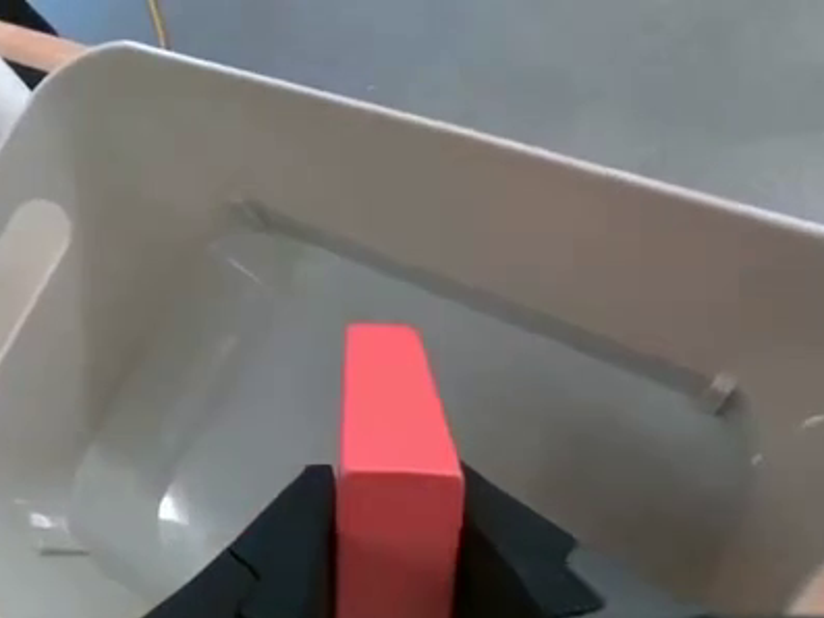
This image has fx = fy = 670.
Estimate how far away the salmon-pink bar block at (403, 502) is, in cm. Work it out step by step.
Physical size ≈ 1.6 cm
Edge pixels: (336, 500), (462, 504)
Size in the image = √((462 - 336)² + (504 - 500)²) = 126 px
Depth = focal length × physical size / size in the image = 670 × 1.6 / 126 = 8.5 cm
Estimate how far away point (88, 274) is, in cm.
20.2
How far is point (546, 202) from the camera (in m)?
0.127
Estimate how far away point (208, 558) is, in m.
0.207
